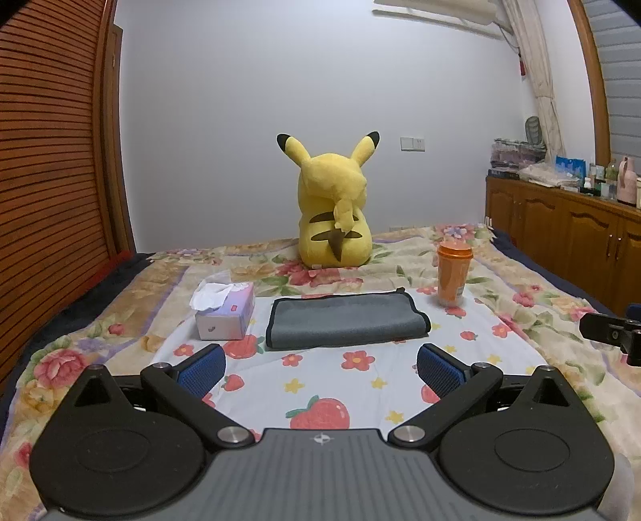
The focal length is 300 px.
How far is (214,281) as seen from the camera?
60.4cm

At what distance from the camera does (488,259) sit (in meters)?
0.942

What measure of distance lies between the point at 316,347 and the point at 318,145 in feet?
5.031

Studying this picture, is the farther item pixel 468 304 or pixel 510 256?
pixel 510 256

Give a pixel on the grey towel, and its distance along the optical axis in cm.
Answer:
[345, 321], 55.8 cm

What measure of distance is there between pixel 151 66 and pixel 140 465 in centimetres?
227.7

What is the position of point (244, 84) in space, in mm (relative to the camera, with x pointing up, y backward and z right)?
(1206, -1523, -498)

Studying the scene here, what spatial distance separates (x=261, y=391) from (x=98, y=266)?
0.777 metres

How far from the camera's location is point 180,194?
5.705 feet

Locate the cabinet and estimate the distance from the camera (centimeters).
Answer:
(569, 237), 113.7 centimeters

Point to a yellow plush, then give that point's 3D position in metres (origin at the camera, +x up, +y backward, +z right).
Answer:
[333,209], at (0.206, -0.874, 0.026)

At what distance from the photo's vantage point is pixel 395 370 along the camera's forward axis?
1.442 feet

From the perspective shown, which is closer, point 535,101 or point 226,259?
point 226,259

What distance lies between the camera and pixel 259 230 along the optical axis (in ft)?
6.181

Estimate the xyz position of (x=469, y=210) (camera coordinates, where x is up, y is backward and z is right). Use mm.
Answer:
(490, -1932, 1046)

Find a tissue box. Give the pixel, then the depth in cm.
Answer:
[226, 313], 52.0 cm

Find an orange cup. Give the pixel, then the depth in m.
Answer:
(453, 277), 0.593 m

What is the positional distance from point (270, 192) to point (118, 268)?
45.41 inches

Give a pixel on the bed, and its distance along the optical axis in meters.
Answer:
(521,321), 0.560 meters

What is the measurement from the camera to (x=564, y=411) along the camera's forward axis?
0.178ft

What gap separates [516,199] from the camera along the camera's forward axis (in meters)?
1.549

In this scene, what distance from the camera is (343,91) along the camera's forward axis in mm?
1596

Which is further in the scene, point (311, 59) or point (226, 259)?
point (311, 59)
